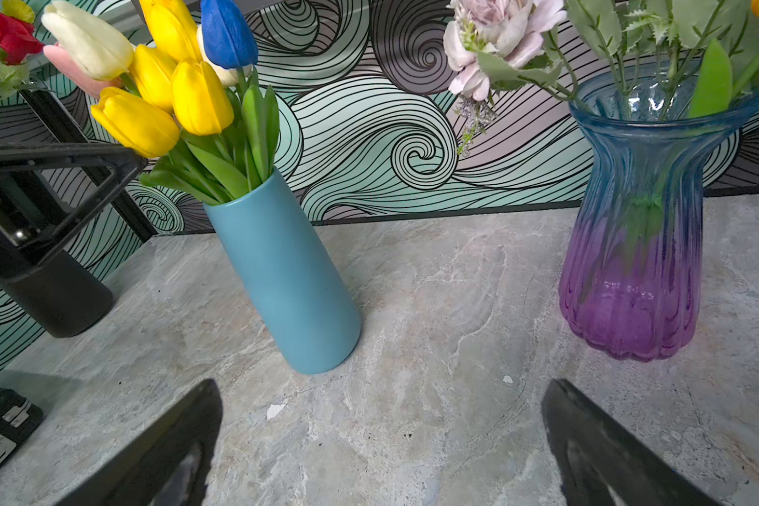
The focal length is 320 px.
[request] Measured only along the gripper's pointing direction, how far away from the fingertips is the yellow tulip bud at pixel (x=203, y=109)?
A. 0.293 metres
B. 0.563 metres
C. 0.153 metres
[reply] C
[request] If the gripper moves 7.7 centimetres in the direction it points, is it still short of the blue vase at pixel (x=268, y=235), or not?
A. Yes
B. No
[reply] A
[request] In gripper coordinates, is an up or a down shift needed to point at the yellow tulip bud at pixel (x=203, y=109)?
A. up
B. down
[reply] A
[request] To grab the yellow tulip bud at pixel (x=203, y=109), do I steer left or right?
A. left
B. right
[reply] A
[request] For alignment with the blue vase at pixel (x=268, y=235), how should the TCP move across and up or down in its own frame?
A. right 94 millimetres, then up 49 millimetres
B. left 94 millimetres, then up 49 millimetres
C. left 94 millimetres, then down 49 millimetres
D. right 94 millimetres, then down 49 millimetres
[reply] C
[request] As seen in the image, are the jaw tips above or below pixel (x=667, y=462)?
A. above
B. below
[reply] A
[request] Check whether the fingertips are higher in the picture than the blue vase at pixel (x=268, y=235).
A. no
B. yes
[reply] A
